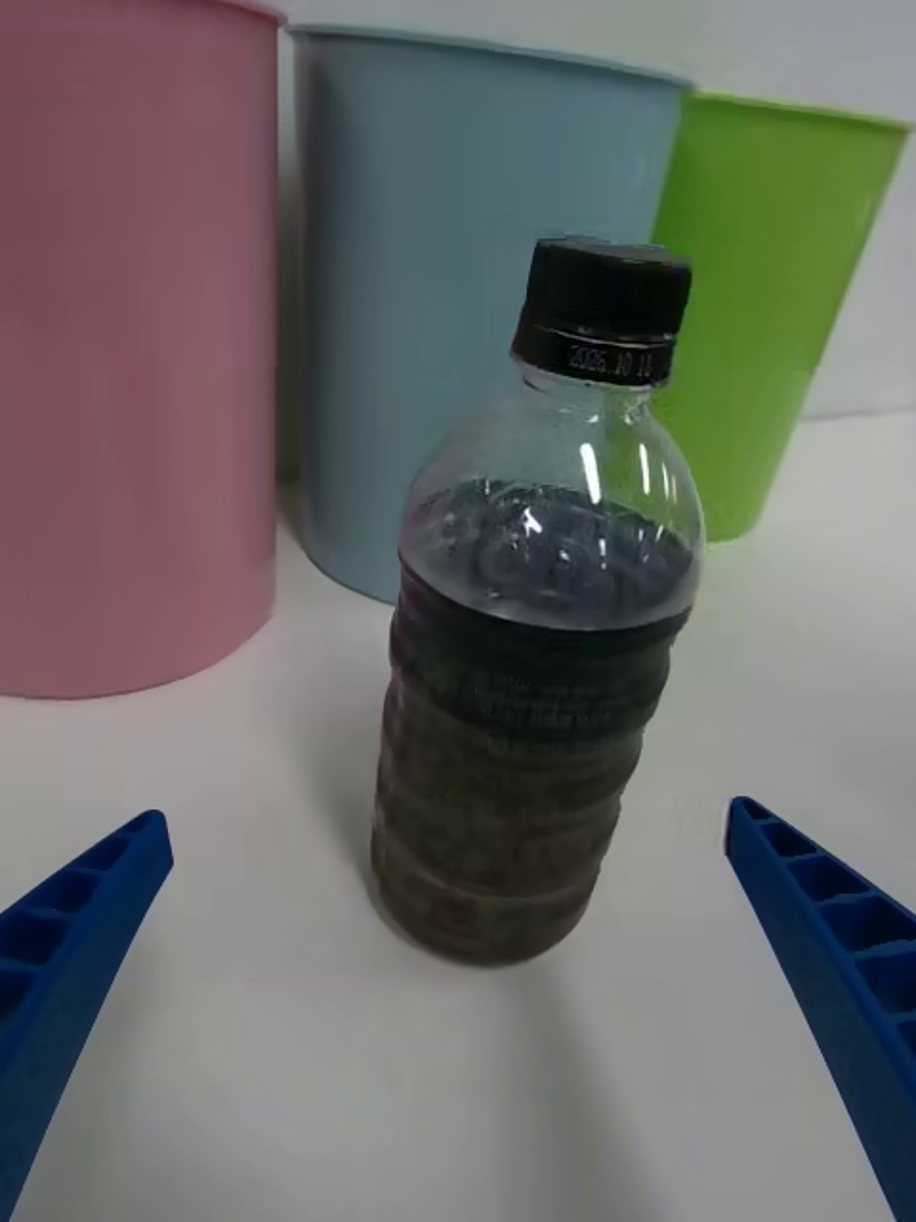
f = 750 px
Exceeds 0.03 m in width: the bottle at pixel [544, 583]? Return a boolean.

true

which one is more distant the pink bin at pixel [138, 201] or the bottle at pixel [544, 583]
Use a full sentence.

Between the pink bin at pixel [138, 201] and the bottle at pixel [544, 583], the object deeper in the scene is the pink bin.

Tell me the distance from the viewpoint to the lime green bin at pixel [771, 222]. Answer in m. Use a full sentence.

The range from the camera to the lime green bin at pixel [771, 222] is 0.349 m.

How much distance separates the camera from the light blue bin at pixel [428, 197] in m? Use a full sentence.

In this image, the depth of the light blue bin at pixel [428, 197] is roughly 0.258 m.

